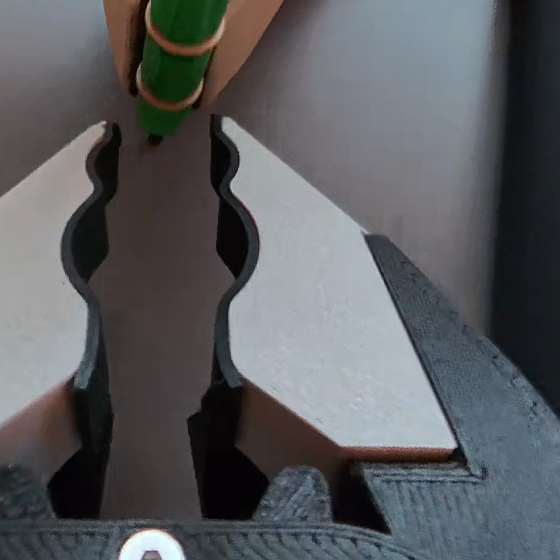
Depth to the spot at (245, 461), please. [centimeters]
15.8 cm
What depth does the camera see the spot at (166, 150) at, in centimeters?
17.2 cm
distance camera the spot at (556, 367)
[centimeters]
17.0 cm
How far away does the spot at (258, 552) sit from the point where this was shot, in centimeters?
5.7 cm
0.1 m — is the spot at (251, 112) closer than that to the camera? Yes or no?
no
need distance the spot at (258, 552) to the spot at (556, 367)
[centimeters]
13.3 cm
